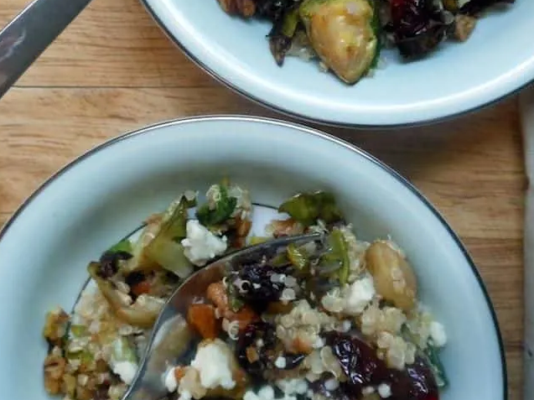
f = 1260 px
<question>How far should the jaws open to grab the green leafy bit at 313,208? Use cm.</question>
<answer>1.0 cm</answer>
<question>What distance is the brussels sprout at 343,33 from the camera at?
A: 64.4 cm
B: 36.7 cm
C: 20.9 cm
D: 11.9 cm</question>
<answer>B</answer>
